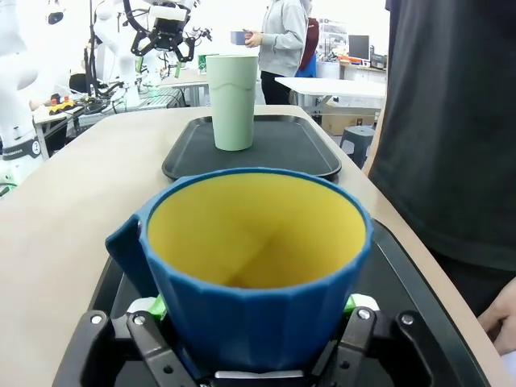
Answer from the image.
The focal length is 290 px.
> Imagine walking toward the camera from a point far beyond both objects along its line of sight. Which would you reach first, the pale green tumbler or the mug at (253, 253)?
The pale green tumbler.
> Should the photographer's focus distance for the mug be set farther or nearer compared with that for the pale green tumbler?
Nearer.
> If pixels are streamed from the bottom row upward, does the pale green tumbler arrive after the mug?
Yes.
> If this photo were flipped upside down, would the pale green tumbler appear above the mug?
No.
